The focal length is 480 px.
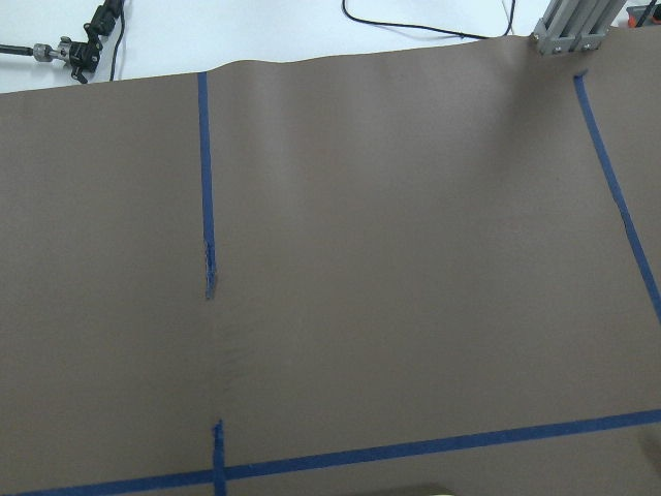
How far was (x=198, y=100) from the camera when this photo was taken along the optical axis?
20.12 inches

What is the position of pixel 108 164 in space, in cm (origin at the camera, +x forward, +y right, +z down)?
(48.6, -22.5, -8.7)

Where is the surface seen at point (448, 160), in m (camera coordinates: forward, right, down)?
(0.482, 0.118, -0.090)

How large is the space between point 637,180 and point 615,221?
0.176 ft

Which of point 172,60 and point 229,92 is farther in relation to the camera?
point 172,60

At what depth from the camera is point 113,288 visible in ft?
1.45

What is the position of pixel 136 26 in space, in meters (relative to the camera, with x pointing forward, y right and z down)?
(0.677, -0.274, -0.317)

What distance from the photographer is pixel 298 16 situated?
68.2 centimetres

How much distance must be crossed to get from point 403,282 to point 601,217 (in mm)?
202

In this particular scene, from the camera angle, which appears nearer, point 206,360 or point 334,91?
point 206,360

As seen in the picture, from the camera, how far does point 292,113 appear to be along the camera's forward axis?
504 mm

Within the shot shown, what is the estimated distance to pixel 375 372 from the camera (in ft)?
1.35

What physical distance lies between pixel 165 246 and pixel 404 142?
0.843 ft

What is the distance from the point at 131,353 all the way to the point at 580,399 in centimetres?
38.6

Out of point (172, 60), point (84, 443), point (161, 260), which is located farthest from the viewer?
point (172, 60)

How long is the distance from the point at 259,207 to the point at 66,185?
196mm

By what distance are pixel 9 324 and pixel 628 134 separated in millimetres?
624

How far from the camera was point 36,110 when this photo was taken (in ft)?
1.68

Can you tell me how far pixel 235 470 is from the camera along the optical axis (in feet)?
1.27

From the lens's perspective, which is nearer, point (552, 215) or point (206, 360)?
point (206, 360)

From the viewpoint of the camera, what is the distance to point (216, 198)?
18.56 inches

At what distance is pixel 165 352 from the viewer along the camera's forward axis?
42.1cm

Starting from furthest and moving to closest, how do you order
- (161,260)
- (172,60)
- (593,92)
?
(172,60)
(593,92)
(161,260)
